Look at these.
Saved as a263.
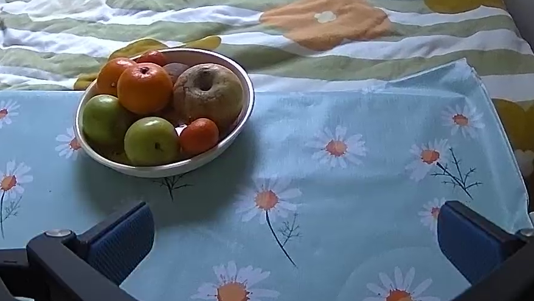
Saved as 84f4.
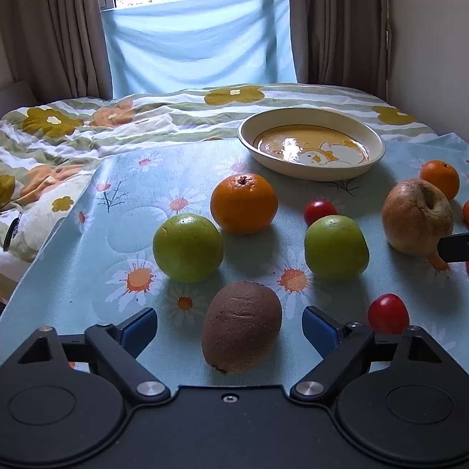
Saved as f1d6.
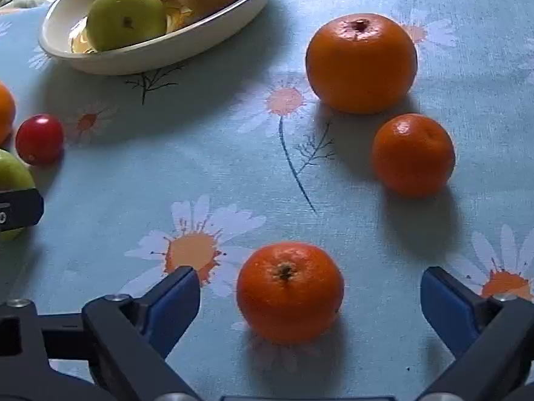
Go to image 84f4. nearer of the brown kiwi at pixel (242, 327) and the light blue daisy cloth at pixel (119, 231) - the brown kiwi
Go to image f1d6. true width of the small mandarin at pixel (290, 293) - 3.8 cm
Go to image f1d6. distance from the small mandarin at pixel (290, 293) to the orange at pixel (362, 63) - 11.7 cm
